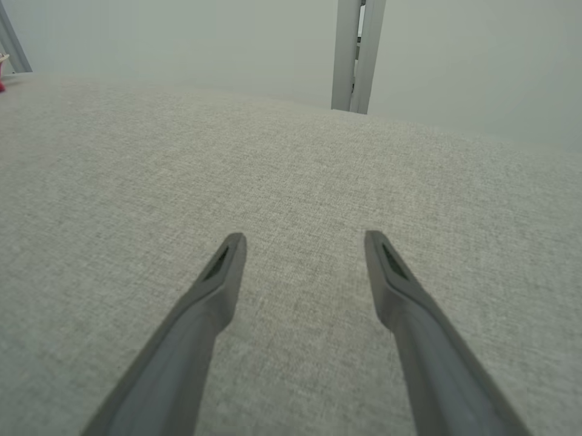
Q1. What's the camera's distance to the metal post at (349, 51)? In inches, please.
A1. Estimated at 21.0 inches.

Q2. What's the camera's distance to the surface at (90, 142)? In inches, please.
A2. Estimated at 9.2 inches.

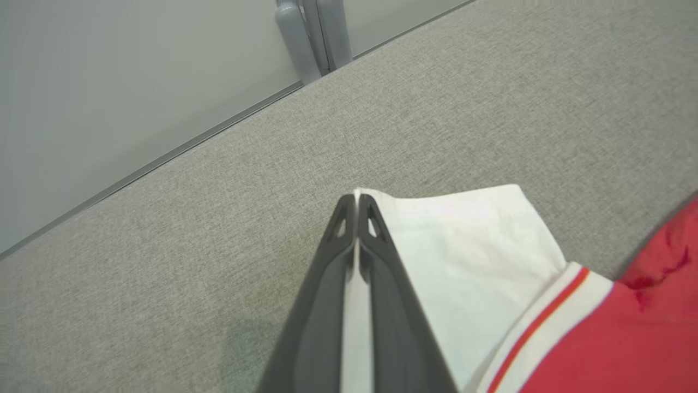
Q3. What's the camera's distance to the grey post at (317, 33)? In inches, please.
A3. Estimated at 17.7 inches.

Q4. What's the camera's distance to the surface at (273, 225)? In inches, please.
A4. Estimated at 6.4 inches.

